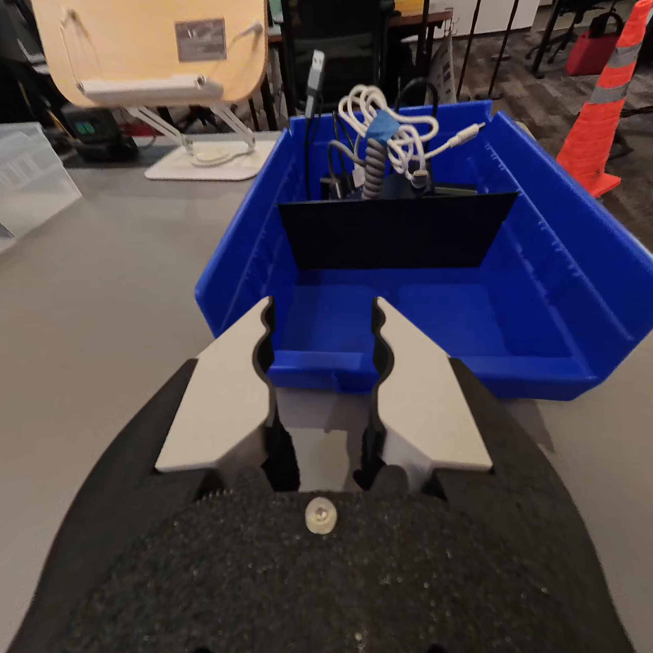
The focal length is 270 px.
Estimate the camera's range to the spot at (98, 296). (in centimeters) A rough figure will do.

30 cm

How much more depth does the spot at (510, 80) have than the spot at (283, 190), in centimeters? A rough figure will do.

274 cm

What's the depth to the spot at (300, 436), in centimeters? A rough figure will do.

19 cm

Quick check: how far is the spot at (345, 87) from the spot at (300, 436), in centimeters? A rough figure will do.

195 cm

Tell me which of the spot at (210, 135) and the spot at (136, 200) is more distant from the lens.

The spot at (210, 135)

What's the distance between the spot at (98, 296) and the spot at (136, 200), in centimeters? A rough figure will do.

23 cm

